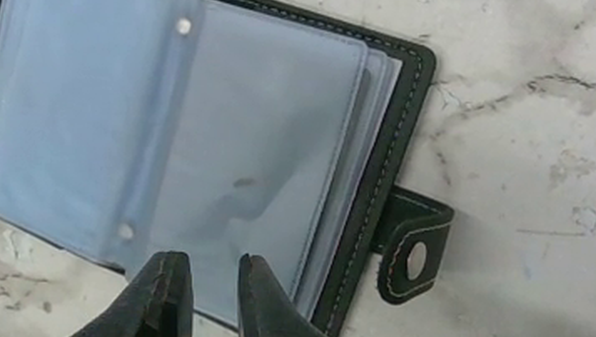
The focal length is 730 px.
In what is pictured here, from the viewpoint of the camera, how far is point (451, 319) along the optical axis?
215mm

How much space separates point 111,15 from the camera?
0.758ft

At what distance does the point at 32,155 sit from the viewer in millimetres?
246

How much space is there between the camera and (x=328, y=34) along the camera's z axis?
8.22 inches

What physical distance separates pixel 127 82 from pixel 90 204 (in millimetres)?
44

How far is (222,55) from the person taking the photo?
219 millimetres

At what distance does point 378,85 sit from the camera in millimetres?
207

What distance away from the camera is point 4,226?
0.266 meters

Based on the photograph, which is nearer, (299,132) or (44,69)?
(299,132)

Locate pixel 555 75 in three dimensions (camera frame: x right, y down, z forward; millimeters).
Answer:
(69, -25, 201)

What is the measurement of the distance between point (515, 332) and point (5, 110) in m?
0.180

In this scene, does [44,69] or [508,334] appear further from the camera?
[44,69]

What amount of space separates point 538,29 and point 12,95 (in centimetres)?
17.0

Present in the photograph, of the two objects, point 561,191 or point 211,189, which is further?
point 211,189

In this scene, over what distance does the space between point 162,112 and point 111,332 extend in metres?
0.139

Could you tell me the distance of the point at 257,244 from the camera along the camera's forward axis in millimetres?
221

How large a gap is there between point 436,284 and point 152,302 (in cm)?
12.3

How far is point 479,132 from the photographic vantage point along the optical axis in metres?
0.208

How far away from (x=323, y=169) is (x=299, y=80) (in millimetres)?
27

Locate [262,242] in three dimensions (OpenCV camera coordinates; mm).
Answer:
(-11, 23, 221)

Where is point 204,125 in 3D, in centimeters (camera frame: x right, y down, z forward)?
(-2.9, -1.3, 22.2)
